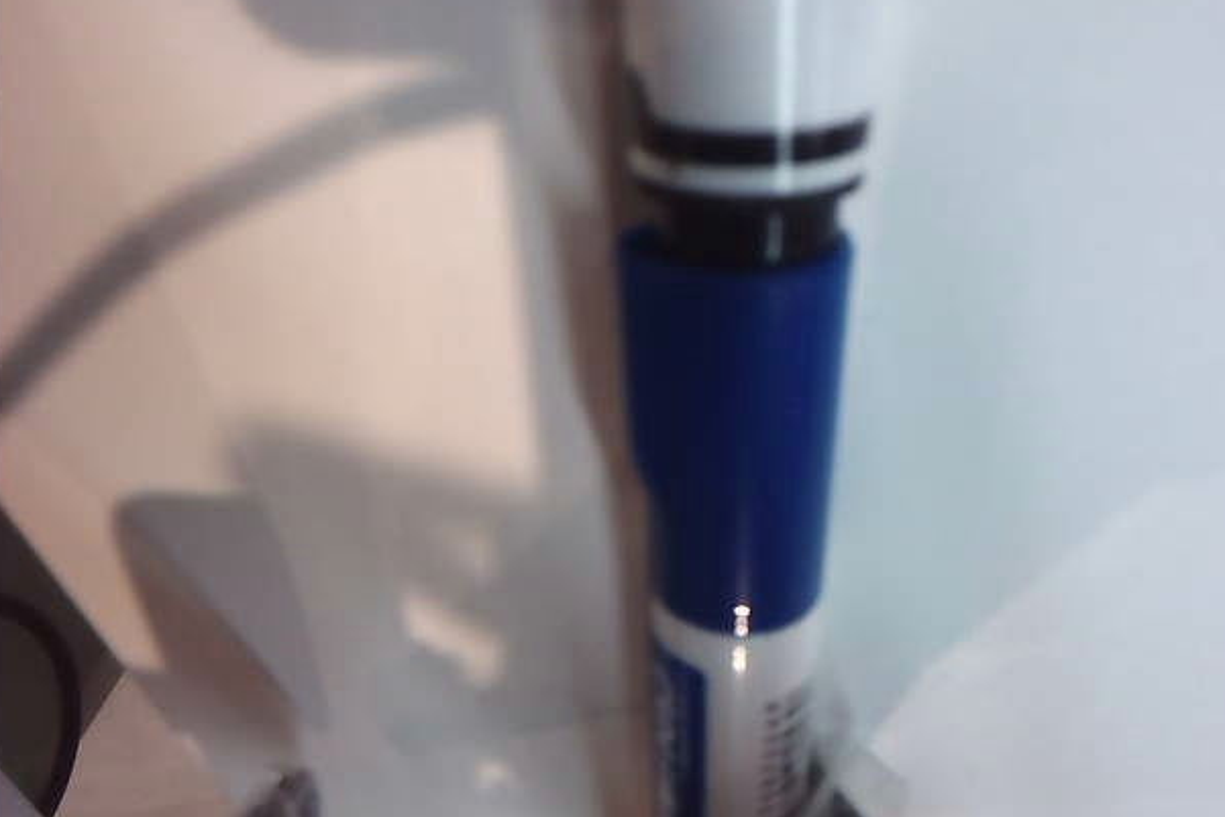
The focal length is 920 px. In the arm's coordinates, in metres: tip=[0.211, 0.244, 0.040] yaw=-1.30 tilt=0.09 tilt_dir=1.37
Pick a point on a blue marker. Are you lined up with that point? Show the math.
Blue marker: at (744, 37)
Going straight down, the gripper lands at: (579, 697)
Offset right in the picture ~ 0.014 m
Offset up in the picture ~ 0.071 m
Picture right, in the arm's axes = (cos(yaw), sin(yaw)) = (cos(-1.30), sin(-1.30)) = (0.267, -0.964)
Picture up, in the arm's axes = (-sin(yaw), cos(yaw)) = (0.964, 0.267)
Move = offset right * picture right + offset up * picture up = 0.014 * (0.267, -0.964) + 0.071 * (0.964, 0.267) = (0.072, 0.005) m
Target = tip + move = (0.211, 0.244) + (0.072, 0.005) = (0.283, 0.249) m
Distance to move = sqrt(0.072**2 + 0.005**2) = 0.072 m
Lined up (within 0.02 m)? 0.072 >= 0.02, so no
